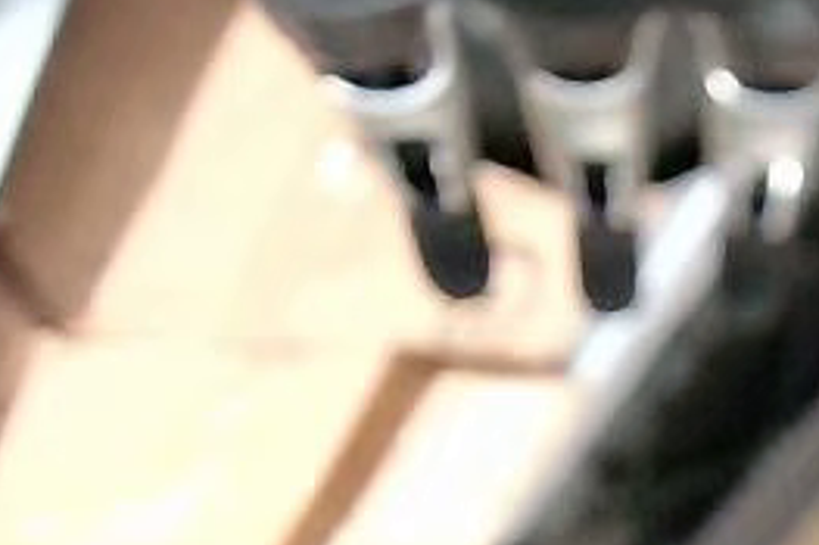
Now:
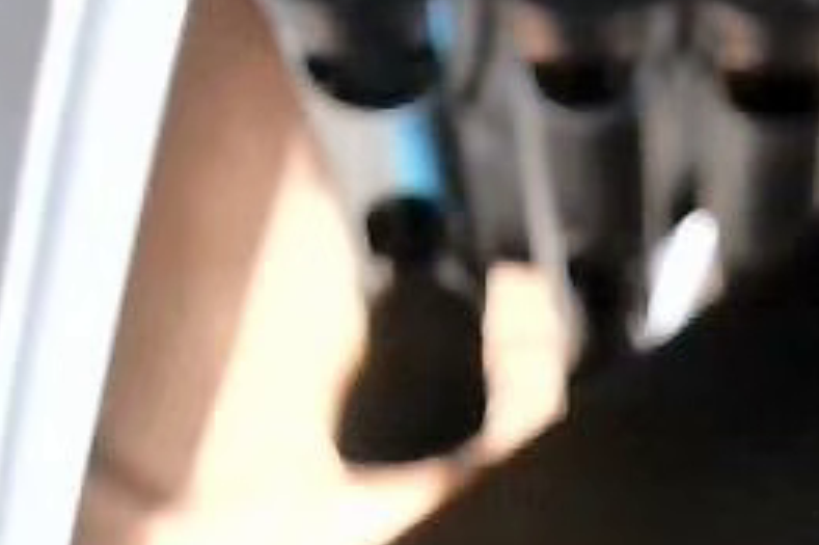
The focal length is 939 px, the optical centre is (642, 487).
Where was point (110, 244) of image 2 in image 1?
[27, 24]
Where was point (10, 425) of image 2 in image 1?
out of view
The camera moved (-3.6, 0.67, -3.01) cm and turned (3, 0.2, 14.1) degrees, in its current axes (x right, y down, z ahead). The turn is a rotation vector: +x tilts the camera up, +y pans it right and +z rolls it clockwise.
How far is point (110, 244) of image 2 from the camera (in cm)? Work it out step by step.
Match in image 1: (27, 24)
Lens distortion: small
Corrected for the turn = (27, 24) rotated by (-3, -0.2, -14.1) degrees = (-52, 242)
Shift in x = -52 - 110 = -162 px
Pixels from centre = -52 - 642 = -694 px
Depth = (focal length * move right - pixels from centre * move ahead) / shift = (939 * (-3.6) - (-694) * (-3.01)) / (-162) = (-3380.4 - 2088.94) / (-162) = -5469.34 / (-162) = 33.8 cm
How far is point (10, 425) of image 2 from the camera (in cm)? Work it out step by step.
Match in image 1: out of view, so can't triangulate
Estimated depth ~ 36.1 cm
